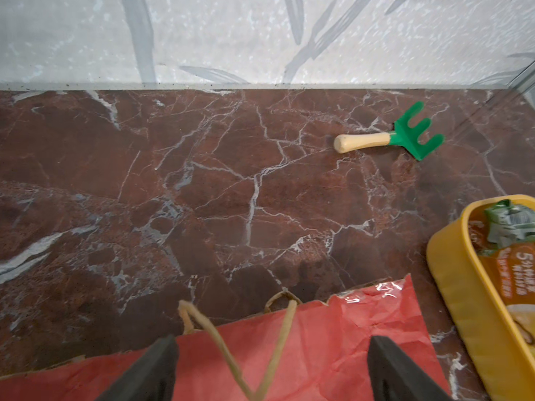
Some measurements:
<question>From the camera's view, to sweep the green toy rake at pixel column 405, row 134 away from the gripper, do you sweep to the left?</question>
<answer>no</answer>
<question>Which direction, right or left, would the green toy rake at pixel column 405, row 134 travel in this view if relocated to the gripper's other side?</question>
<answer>left</answer>
